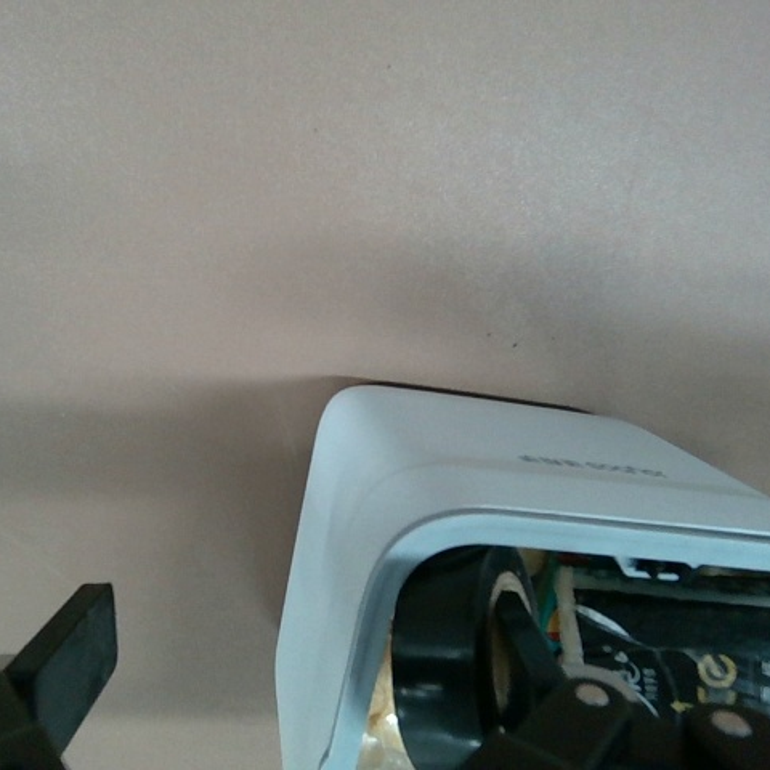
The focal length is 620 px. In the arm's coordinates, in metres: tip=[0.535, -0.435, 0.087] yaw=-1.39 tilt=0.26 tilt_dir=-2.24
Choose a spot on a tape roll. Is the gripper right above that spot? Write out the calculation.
Tape roll: pixel (446, 664)
Going straight down, the gripper lands at: (271, 484)
Gap right in the image ≈ 0.029 m
Gap up in the image ≈ 0.009 m (measured parallel to the ground, though from here the point appears below the landing spot)
Image right, in the arm's axes = (cos(yaw), sin(yaw)) = (cos(-1.39), sin(-1.39)) = (0.180, -0.984)
Image up, in the arm's axes = (-sin(yaw), cos(yaw)) = (0.984, 0.180)
Move = gap right × image right + gap up × image up = 0.029 × (0.180, -0.984) + 0.009 × (0.984, 0.180) = (0.014, -0.027) m
New position = tip + move = (0.535, -0.435) + (0.014, -0.027) = (0.549, -0.462) m
Distance to move = √(0.014² + (-0.027)²) = 0.030 m
Lined up (within 0.02 m)? 0.030 ≥ 0.02, so no
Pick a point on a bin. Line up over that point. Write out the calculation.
Bin: pixel (350, 531)
Going straight down, the gripper lands at: (271, 484)
Gap right in the image ≈ 0.015 m
Gap up in the image ≈ 0.024 m (measured parallel to the ground, though from here the point appears below the landing spot)
Image right, in the arm's axes = (cos(yaw), sin(yaw)) = (cos(-1.39), sin(-1.39)) = (0.180, -0.984)
Image up, in the arm's axes = (-sin(yaw), cos(yaw)) = (0.984, 0.180)
Move = gap right × image right + gap up × image up = 0.015 × (0.180, -0.984) + 0.024 × (0.984, 0.180) = (0.026, -0.010) m
New position = tip + move = (0.535, -0.435) + (0.026, -0.010) = (0.561, -0.445) m
Distance to move = √(0.026² + (-0.010)²) = 0.028 m
Lined up already (within 0.02 m)? 0.028 ≥ 0.02, so no
